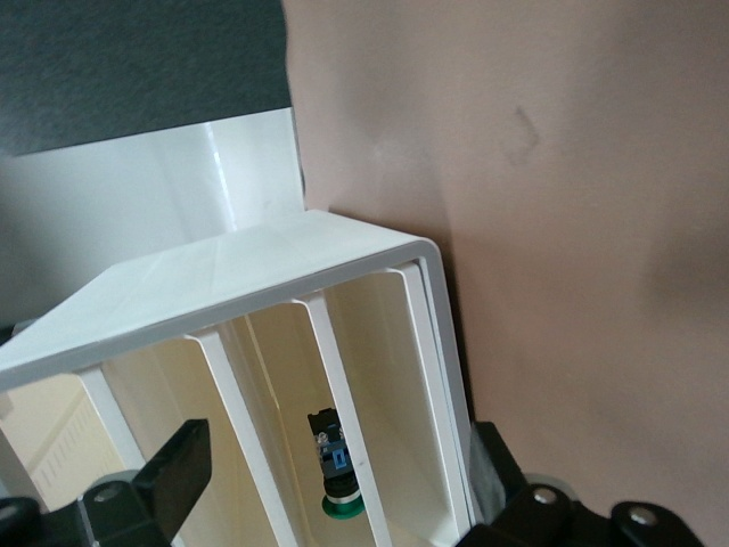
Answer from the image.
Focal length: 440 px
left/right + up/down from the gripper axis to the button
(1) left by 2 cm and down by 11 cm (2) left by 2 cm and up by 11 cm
(1) left by 2 cm and down by 11 cm
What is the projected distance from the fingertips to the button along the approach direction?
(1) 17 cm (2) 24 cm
(1) 17 cm
